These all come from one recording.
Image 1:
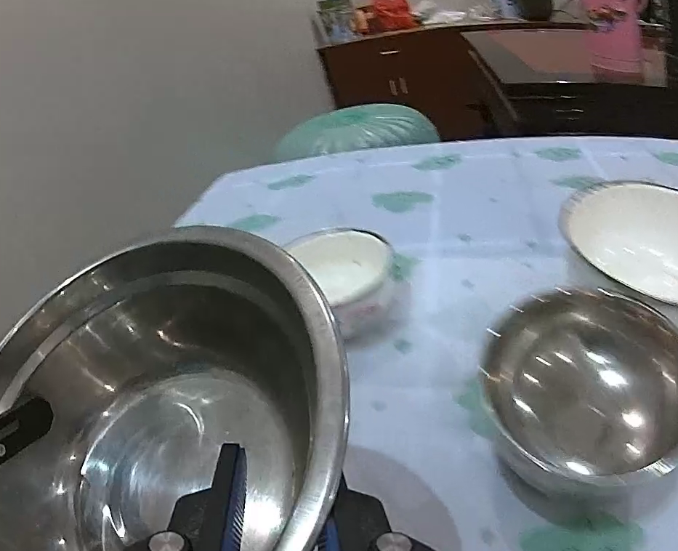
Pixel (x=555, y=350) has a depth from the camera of 9.2 inches.
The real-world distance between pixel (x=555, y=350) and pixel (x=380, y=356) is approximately 5.0 inches.
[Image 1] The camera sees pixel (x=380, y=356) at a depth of 12.3 inches.
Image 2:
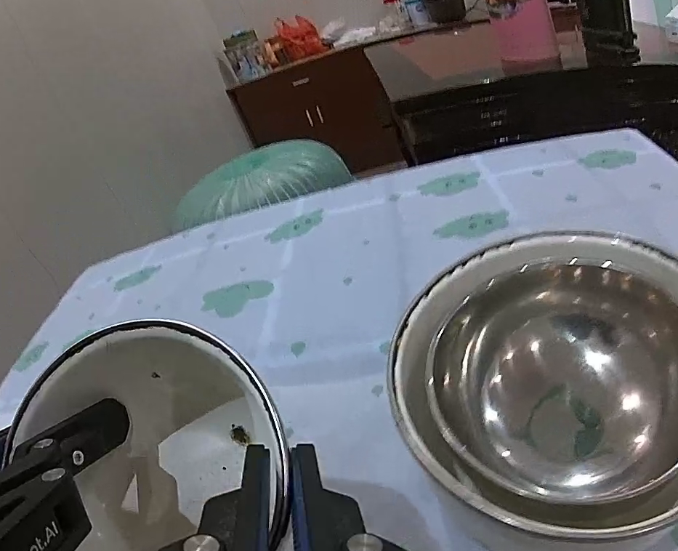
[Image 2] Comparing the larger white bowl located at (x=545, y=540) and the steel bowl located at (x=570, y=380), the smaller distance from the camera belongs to the larger white bowl.
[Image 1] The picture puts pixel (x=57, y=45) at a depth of 27.2 inches.
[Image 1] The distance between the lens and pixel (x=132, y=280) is 7.2 inches.
